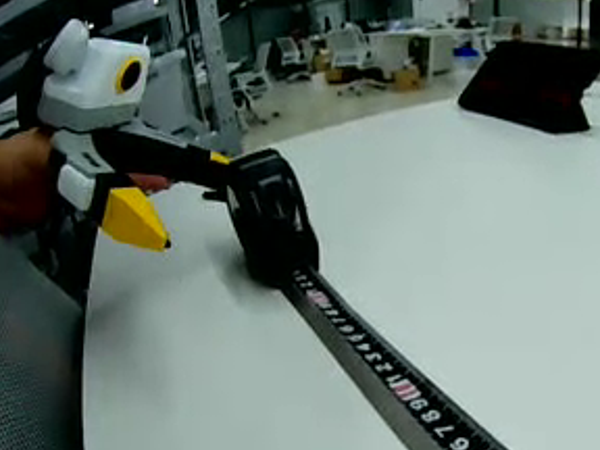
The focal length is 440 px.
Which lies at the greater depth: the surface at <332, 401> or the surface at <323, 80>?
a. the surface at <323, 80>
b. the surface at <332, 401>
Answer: a.
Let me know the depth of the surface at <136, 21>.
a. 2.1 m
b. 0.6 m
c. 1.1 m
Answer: a.
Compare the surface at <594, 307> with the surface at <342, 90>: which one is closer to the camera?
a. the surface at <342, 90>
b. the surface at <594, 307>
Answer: b.
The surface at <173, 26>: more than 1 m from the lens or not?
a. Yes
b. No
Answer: a.
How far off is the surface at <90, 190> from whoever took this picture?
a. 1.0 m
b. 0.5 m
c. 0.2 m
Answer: c.
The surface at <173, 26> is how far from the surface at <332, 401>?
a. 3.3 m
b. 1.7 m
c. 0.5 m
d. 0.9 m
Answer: b.
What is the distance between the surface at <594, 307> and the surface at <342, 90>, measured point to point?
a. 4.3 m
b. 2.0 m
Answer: a.
